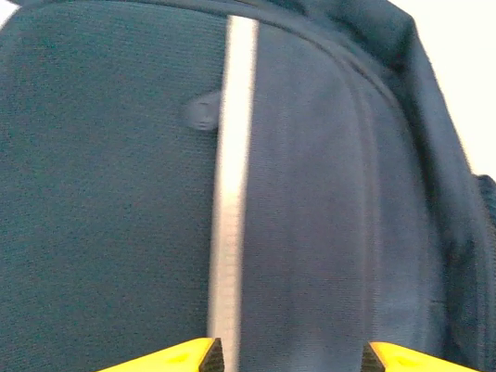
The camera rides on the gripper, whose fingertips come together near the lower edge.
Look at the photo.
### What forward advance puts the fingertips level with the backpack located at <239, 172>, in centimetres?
Close to 6.6 cm.

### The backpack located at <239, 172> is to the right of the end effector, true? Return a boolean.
False

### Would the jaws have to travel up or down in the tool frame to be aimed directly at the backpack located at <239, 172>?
Go up.

